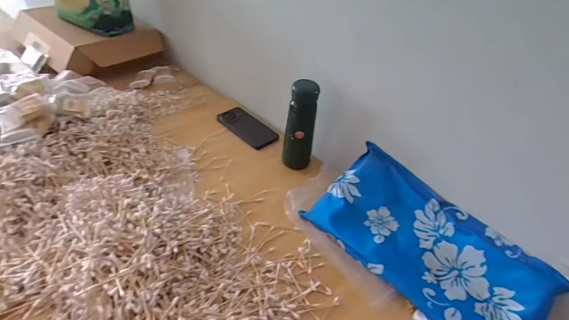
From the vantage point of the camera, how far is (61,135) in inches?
27.55

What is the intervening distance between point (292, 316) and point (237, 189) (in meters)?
0.27

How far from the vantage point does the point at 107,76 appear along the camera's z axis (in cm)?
97.4

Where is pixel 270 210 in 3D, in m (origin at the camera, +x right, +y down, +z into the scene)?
(-0.027, 0.093, 0.666)

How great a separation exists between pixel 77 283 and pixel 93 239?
6.3cm

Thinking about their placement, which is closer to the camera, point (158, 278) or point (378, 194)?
point (158, 278)

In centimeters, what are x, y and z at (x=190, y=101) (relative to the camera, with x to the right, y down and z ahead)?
(-23.5, -14.7, 90.3)

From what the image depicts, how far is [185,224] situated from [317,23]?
430 millimetres

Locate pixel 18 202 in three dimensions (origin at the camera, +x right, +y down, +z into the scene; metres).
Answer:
(-0.423, 0.068, 0.573)

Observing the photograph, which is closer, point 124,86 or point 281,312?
point 281,312

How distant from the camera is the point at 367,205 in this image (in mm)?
638

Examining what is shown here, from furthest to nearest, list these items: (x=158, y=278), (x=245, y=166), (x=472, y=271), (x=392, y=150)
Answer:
(x=245, y=166)
(x=392, y=150)
(x=472, y=271)
(x=158, y=278)

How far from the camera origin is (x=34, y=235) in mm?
538

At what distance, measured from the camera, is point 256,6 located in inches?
29.34

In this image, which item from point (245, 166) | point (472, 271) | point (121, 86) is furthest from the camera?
point (121, 86)

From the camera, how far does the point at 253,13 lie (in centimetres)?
75.7

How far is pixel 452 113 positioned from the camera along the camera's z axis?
510 millimetres

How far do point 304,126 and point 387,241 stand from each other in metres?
0.26

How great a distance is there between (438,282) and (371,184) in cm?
18.8

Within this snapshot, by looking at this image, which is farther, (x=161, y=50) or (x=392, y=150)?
(x=161, y=50)

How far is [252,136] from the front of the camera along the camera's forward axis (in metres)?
0.81

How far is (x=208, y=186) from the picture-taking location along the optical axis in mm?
694

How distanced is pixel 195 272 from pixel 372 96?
1.342 ft
